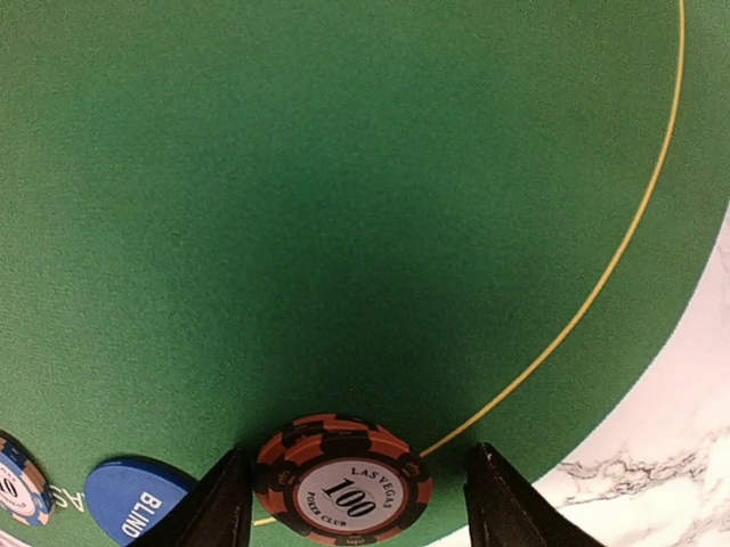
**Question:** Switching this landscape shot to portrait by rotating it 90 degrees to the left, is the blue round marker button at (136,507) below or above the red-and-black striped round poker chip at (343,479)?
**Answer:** Below

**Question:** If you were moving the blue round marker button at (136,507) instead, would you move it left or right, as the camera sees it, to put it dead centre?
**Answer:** Right

